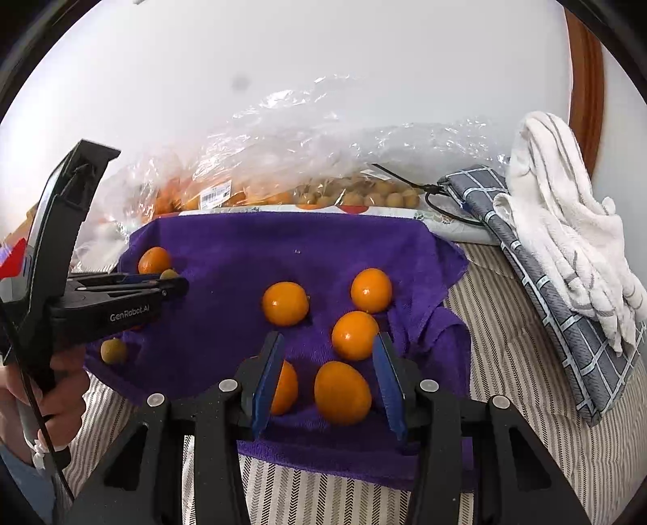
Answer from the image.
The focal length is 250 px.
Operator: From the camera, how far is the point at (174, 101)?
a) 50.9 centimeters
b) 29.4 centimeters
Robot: b) 29.4 centimeters
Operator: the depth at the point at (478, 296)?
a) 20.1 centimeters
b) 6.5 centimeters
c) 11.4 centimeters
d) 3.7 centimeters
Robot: a) 20.1 centimeters
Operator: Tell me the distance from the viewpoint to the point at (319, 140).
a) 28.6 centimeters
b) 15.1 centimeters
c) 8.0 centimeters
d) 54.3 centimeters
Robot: a) 28.6 centimeters
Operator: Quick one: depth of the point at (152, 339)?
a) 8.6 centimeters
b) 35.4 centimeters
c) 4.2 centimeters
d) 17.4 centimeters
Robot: d) 17.4 centimeters
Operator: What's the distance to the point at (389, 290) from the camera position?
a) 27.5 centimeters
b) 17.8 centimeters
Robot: b) 17.8 centimeters
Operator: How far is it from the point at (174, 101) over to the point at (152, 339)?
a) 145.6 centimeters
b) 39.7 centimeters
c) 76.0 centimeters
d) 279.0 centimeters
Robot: b) 39.7 centimeters
